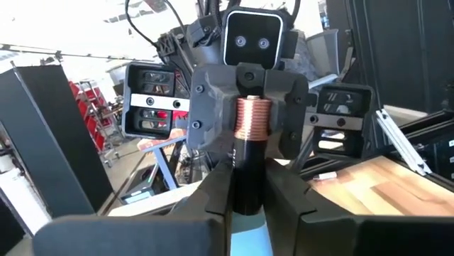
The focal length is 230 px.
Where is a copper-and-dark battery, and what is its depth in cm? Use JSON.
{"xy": [252, 106], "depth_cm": 8.8}
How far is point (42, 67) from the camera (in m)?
2.603
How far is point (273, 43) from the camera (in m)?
0.180
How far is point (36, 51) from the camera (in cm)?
409.0
